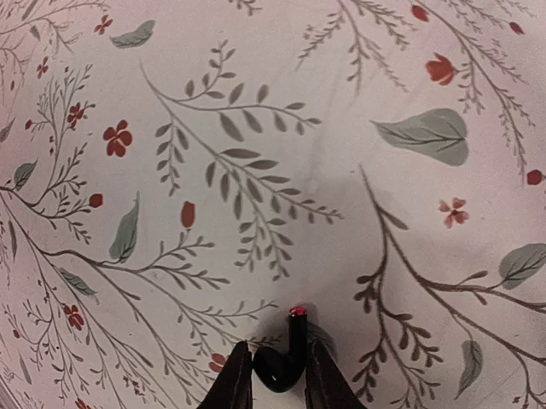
Q: Where along the depth axis is the spot at x=452, y=211, counting from the camera? Measure in m.
A: About 0.084 m from the camera.
Q: is the spot at x=67, y=308 more distant from the lens than the floral tablecloth seen at x=256, y=128
Answer yes or no.
A: yes
Q: So how far is the floral tablecloth seen at x=256, y=128 from the spot at x=451, y=98? Measure in m.
A: That's roughly 0.069 m.
Q: Depth of the spot at x=224, y=310 from the viewer? Measure in m.
A: I'd say 0.101 m.
Q: Could you estimate how far the spot at x=312, y=229 is from the camera? Measure in m.
A: Maybe 0.094 m.
